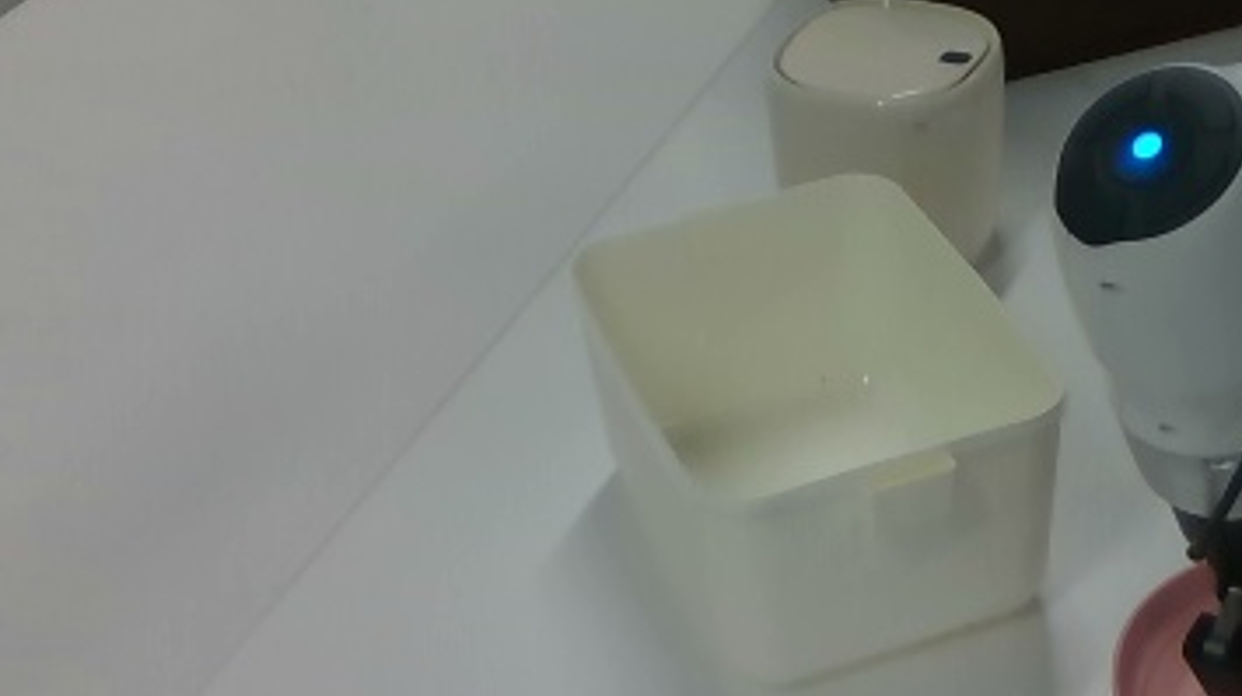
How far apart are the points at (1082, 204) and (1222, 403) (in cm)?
10.0
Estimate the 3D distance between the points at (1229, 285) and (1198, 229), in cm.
2.8
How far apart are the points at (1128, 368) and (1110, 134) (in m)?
0.087
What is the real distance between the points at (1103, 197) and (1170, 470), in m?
0.141
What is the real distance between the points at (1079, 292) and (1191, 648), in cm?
21.4
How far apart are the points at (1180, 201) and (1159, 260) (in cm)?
2.1
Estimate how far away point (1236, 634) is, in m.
0.885
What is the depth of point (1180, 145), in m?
0.704
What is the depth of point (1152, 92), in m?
0.719
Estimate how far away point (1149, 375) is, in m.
0.751
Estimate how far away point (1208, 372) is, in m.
0.742
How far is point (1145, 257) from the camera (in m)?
0.703
